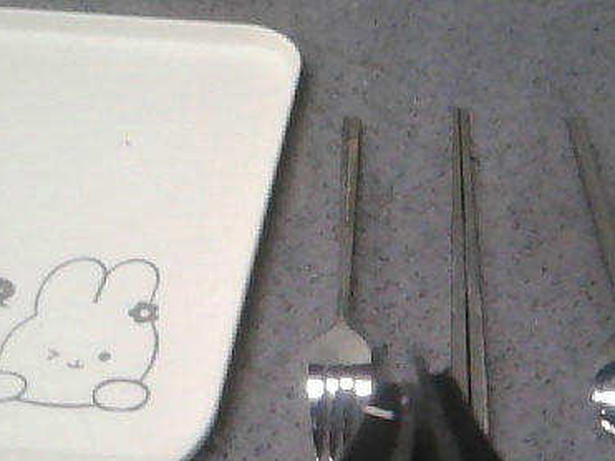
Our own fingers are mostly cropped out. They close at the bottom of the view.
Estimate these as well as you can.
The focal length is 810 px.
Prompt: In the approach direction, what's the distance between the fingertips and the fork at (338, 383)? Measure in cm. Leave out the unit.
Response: 17.2

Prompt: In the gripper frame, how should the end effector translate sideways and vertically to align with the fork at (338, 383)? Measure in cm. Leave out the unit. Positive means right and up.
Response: -2.9, -9.7

